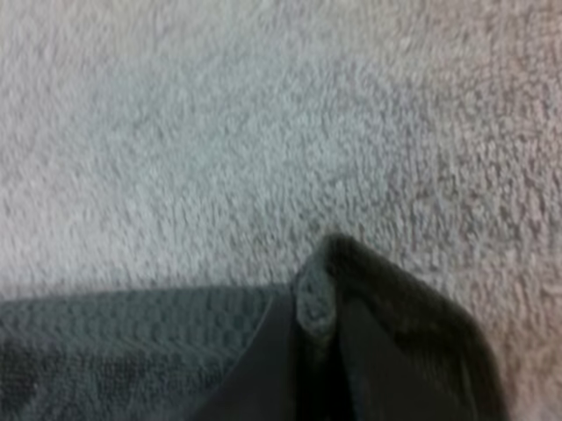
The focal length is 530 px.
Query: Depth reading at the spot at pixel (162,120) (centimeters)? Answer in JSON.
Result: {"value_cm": 17.4}
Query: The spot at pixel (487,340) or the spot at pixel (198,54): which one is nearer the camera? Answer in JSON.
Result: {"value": "spot at pixel (487,340)"}
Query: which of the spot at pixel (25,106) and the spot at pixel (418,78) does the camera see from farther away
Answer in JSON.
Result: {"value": "spot at pixel (25,106)"}
